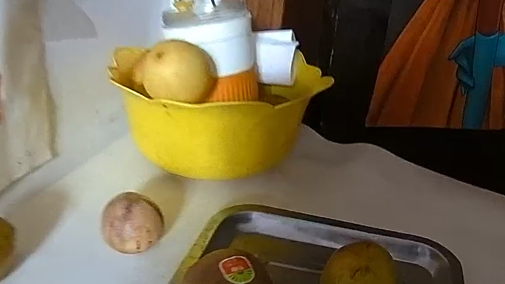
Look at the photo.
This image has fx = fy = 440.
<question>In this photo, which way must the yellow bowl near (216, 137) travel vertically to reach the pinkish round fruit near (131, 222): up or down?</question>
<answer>down</answer>
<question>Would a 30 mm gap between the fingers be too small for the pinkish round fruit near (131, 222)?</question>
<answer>yes</answer>
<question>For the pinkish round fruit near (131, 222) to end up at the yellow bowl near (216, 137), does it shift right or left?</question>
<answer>right</answer>
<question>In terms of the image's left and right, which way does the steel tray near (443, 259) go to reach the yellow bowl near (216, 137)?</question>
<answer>left</answer>
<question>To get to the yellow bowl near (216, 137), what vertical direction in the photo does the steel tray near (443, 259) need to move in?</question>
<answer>up</answer>
